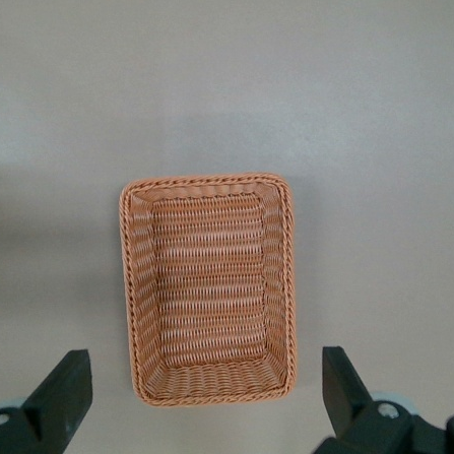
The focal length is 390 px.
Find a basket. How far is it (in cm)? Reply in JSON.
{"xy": [208, 246], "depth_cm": 62.1}
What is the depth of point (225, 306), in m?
0.631
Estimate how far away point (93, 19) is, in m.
0.588
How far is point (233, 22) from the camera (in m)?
0.592
